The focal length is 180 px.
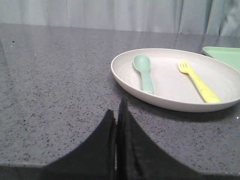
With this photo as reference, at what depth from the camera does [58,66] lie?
381mm

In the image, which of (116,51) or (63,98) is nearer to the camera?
(63,98)

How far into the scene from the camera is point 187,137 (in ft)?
0.703

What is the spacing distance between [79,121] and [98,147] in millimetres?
166

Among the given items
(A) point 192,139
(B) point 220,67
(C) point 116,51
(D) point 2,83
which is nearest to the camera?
(A) point 192,139

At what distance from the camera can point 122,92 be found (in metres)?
0.298

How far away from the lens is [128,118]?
0.098m

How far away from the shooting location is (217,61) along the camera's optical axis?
373 mm

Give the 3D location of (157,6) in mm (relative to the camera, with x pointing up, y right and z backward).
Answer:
(286, 143, -708)

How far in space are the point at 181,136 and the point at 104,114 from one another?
0.099 meters

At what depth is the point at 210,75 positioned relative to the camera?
1.187 feet

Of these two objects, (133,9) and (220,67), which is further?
(133,9)

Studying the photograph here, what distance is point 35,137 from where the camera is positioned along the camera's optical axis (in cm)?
20.2

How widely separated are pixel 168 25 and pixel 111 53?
366mm

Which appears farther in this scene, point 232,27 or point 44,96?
point 232,27

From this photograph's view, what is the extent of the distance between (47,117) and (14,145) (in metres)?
0.049

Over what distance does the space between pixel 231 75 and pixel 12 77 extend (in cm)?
39.0

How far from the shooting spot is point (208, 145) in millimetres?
204

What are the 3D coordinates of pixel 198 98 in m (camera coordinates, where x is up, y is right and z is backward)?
(-0.027, 0.125, -0.295)

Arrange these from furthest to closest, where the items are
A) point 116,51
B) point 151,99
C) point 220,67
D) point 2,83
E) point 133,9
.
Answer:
point 133,9 → point 116,51 → point 220,67 → point 2,83 → point 151,99

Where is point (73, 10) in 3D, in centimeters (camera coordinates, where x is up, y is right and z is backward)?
(27.5, -18.0, -71.3)

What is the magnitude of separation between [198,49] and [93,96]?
1.308 ft

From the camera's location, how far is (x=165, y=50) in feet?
1.390
